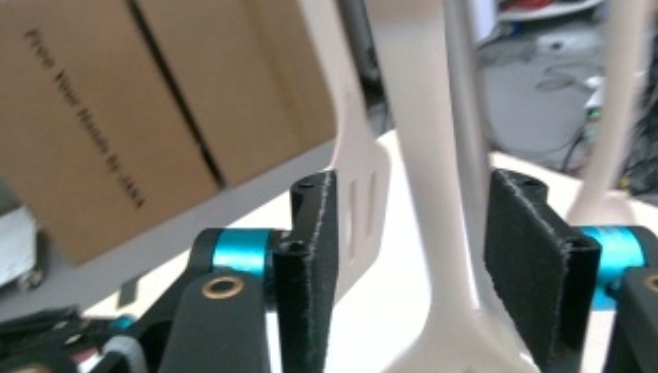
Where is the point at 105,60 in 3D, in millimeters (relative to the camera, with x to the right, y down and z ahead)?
(-789, -446, 1707)

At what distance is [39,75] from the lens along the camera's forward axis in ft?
5.363

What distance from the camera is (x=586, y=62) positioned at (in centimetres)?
213.7

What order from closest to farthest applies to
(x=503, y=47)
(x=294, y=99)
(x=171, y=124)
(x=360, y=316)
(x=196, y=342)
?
(x=196, y=342), (x=360, y=316), (x=171, y=124), (x=294, y=99), (x=503, y=47)

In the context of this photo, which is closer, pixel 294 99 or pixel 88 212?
pixel 88 212

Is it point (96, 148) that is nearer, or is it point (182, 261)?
point (182, 261)

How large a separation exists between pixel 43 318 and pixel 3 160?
1637mm

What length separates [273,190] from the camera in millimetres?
1994

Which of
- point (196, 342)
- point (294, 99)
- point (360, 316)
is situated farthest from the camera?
point (294, 99)

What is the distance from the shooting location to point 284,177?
2.060 m

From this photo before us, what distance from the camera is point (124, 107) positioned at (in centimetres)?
179.0

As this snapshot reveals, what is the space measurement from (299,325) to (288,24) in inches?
78.82

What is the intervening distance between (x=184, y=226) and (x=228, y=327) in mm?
1985

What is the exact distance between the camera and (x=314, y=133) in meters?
2.202

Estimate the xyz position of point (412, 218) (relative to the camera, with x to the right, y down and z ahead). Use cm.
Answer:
(8.9, 3.4, 48.6)

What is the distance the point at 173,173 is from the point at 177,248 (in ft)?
1.069

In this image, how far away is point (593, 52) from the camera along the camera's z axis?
220.2 centimetres

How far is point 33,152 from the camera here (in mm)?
1710

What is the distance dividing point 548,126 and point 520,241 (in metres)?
1.921

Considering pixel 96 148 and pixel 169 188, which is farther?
pixel 169 188

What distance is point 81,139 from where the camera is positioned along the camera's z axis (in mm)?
1765

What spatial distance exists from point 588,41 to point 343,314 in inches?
98.75

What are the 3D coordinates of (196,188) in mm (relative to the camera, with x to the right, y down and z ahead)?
(-563, 10, 2044)
